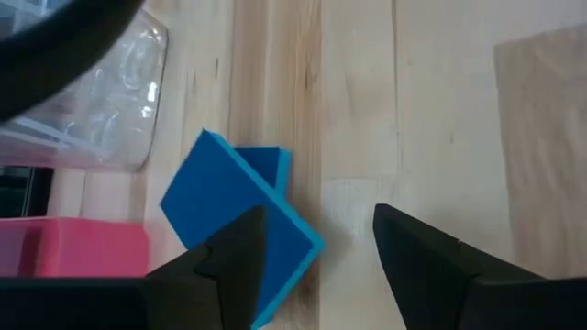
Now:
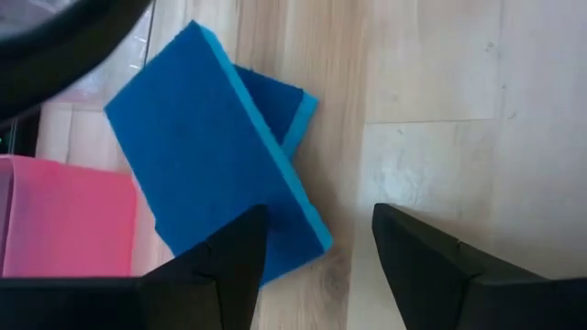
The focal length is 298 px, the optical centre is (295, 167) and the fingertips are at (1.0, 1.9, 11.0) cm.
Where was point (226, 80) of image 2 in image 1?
[233, 161]
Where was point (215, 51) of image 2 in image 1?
[225, 147]
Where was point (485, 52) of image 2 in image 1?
[389, 130]
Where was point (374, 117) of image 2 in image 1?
[328, 174]
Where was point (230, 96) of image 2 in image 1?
[237, 169]
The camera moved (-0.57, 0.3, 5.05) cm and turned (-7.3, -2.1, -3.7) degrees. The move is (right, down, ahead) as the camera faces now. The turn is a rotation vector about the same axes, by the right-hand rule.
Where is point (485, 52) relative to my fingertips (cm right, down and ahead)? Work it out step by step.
In image 1: (389, 130)
Lens distortion: small
With the camera's turn undone = (389, 130) rotated by (7.3, 2.1, 3.7) degrees = (407, 97)
Shift in x = 407 - 485 = -78 px
Pixels from centre = 407 - 295 = 112 px
Depth = (focal length * move right - pixels from centre * move ahead) / shift = (298 * (-0.57) - 112 * 5.05) / (-78) = (-169.86 - 565.6) / (-78) = -735.46 / (-78) = 9.4 cm
Right of the camera = (x - centre x) * depth / focal length = (485 - 295) * 9.4 / 298 = 6.0 cm
Down from the camera = (y - centre y) * depth / focal length = (52 - 167) * 9.4 / 298 = -3.6 cm
Offset = (right, down, depth) - fingertips = (6.0, -3.6, 9.4) - (1.0, 1.9, 11.0) = (5.0, -5.5, -1.6) cm
Between the fingers? no
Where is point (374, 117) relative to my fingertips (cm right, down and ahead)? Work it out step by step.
In image 1: (328, 174)
Lens distortion: small
With the camera's turn undone = (328, 174) rotated by (7.3, 2.1, 3.7) degrees = (340, 138)
Shift in x = 340 - 374 = -34 px
Pixels from centre = 340 - 295 = 45 px
Depth = (focal length * move right - pixels from centre * move ahead) / shift = (298 * (-0.57) - 45 * 5.05) / (-34) = (-169.86 - 227.25) / (-34) = -397.11 / (-34) = 11.7 cm
Right of the camera = (x - centre x) * depth / focal length = (374 - 295) * 11.7 / 298 = 3.1 cm
Down from the camera = (y - centre y) * depth / focal length = (117 - 167) * 11.7 / 298 = -2.0 cm
Offset = (right, down, depth) - fingertips = (3.1, -2.0, 11.7) - (1.0, 1.9, 11.0) = (2.1, -3.9, 0.7) cm
Between the fingers? no
